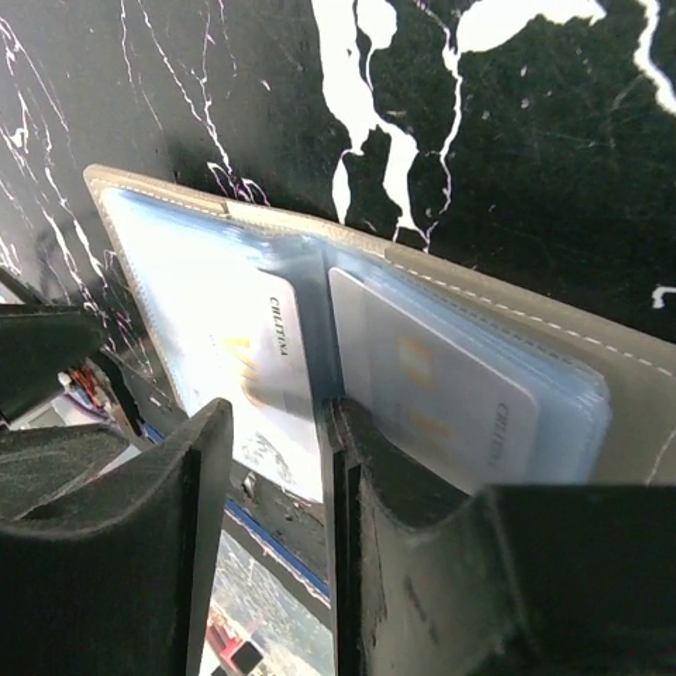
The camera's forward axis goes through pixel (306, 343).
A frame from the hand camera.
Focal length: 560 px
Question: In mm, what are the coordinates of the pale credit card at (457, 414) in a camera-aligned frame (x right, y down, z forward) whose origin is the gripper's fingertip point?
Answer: (36, -3, -46)

